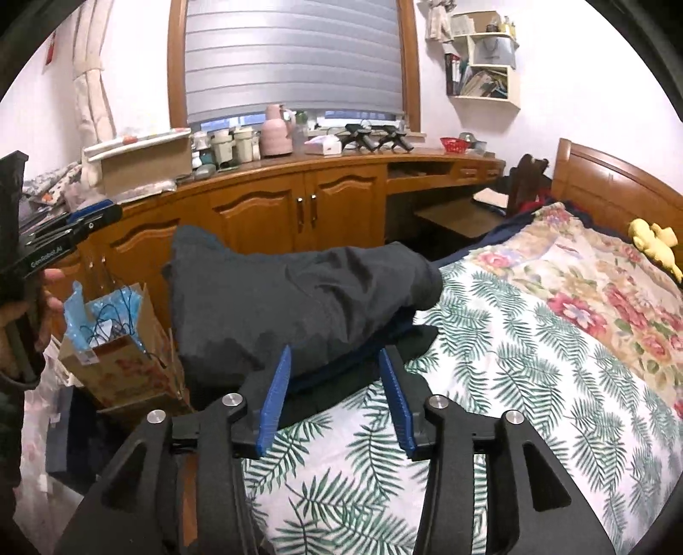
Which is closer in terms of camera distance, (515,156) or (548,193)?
(548,193)

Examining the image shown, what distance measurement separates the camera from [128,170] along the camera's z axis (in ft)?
1.75

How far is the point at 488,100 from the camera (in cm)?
131.4

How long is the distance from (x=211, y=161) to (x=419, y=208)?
1.09 metres

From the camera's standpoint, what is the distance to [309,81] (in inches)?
44.10

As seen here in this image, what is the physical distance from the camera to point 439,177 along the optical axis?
49.34 inches

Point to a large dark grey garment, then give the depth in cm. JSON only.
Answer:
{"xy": [298, 308], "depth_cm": 30.5}

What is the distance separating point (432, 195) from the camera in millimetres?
1394

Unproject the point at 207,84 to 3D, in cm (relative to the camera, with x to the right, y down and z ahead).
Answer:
(-60.5, -95.1, 87.2)

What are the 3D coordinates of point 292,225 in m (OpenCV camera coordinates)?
(-0.153, -0.213, 0.938)

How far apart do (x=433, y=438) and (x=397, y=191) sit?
119.7 cm

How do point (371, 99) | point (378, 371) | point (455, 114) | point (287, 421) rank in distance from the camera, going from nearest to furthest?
point (287, 421) → point (378, 371) → point (371, 99) → point (455, 114)

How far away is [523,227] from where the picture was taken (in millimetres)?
943

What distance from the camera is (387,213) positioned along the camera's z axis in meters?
1.30

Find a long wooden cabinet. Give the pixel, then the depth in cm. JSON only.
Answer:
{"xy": [255, 213], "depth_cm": 84.2}

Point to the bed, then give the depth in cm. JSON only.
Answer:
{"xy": [512, 363], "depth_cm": 37.3}

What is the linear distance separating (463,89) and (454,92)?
8.0 centimetres

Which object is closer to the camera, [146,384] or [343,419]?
[343,419]

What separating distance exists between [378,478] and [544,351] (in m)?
0.40

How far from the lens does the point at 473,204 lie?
4.485 ft
